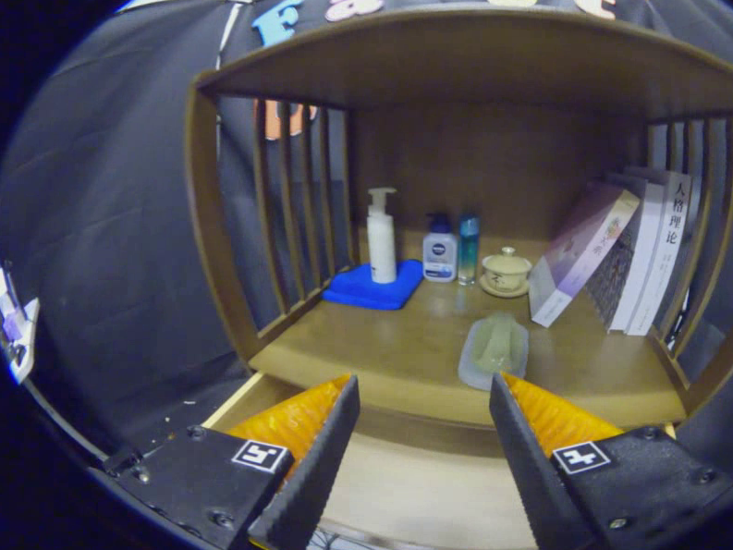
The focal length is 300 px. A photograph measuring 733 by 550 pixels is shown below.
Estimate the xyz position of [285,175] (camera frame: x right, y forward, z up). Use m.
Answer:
(-0.122, 0.390, 0.157)

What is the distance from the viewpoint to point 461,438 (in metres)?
0.315

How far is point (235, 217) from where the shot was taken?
43.01 inches

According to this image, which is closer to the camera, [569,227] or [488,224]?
[569,227]

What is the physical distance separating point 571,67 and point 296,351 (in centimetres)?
49.3

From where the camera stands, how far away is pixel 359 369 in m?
0.335

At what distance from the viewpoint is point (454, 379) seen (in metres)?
0.299

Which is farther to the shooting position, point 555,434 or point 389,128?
point 389,128

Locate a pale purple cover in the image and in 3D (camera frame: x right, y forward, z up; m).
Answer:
(579, 250), at (0.267, 0.308, 0.035)

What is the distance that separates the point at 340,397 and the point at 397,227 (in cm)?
46.6

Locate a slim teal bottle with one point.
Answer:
(467,248)

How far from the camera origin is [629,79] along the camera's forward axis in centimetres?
13.3

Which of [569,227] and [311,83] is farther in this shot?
[569,227]

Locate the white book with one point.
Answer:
[662, 250]

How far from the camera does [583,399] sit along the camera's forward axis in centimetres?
22.1

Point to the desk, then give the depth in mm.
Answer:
(386, 359), 347 mm

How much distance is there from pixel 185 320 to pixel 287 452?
47.85 inches

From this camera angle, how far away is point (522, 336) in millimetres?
300

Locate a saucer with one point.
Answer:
(495, 292)

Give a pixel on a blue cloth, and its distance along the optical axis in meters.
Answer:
(373, 287), 0.485 meters

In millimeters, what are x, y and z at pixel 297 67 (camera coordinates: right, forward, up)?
(-89, 228, 239)

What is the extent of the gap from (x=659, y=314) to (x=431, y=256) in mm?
396

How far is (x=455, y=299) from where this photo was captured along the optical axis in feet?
1.541
